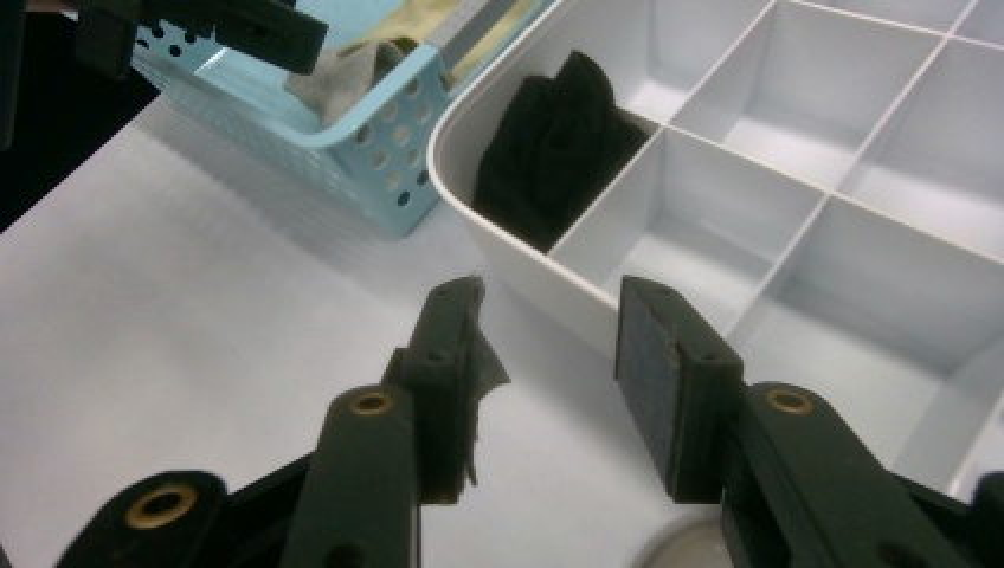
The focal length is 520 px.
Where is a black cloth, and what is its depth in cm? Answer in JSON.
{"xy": [567, 143], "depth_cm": 19.0}
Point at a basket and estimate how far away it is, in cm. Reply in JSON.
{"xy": [361, 157], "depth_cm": 22.0}
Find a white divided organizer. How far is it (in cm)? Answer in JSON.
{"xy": [803, 202], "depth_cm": 18.3}
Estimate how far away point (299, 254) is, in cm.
29.0
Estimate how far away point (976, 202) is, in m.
0.201
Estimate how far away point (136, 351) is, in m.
0.298
